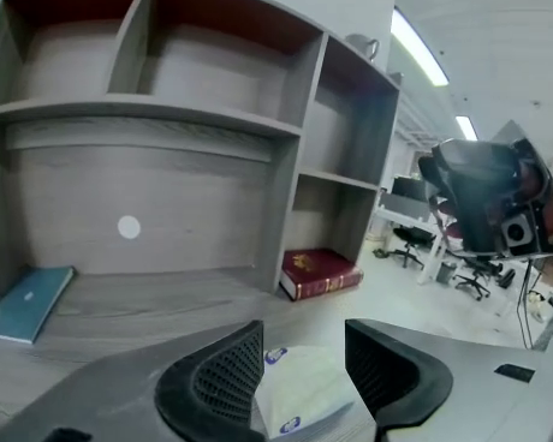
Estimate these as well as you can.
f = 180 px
measured depth of the surface at 223,275 ... 0.422 m
the surface at 165,311 observed depth ... 0.286 m
distance from the surface at 323,222 to the pack at 304,389 ... 0.448 m
the surface at 378,161 depth ... 0.422 m
distance camera to the surface at 323,222 ... 0.541 m
measured depth of the pack at 304,389 ... 0.148 m
